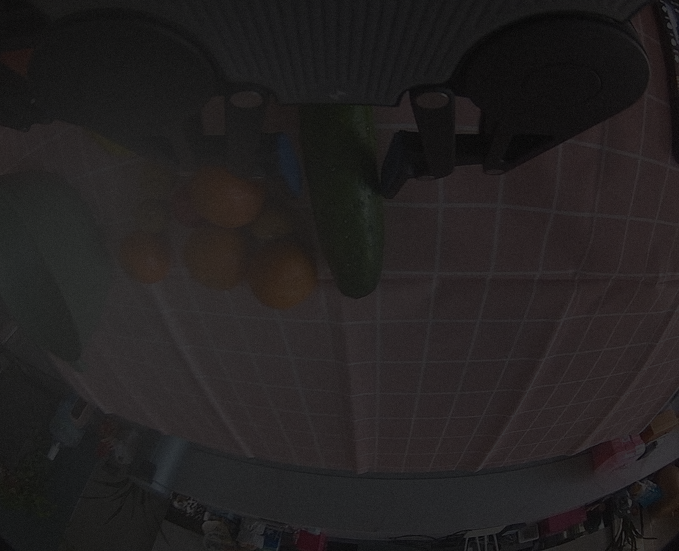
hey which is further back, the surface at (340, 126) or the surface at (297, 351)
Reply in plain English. The surface at (297, 351) sits farther back.
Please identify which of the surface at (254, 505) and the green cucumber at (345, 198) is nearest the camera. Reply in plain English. That would be the green cucumber at (345, 198).
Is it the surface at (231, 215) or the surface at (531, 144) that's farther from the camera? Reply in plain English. The surface at (231, 215) is the farther one.
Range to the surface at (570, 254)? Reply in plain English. That's 0.179 m.
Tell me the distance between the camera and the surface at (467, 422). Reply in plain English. 0.295 m from the camera.
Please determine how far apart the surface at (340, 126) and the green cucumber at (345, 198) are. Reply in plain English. 0.032 m
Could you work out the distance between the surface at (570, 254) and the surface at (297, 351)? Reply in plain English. Around 0.230 m, point to point.
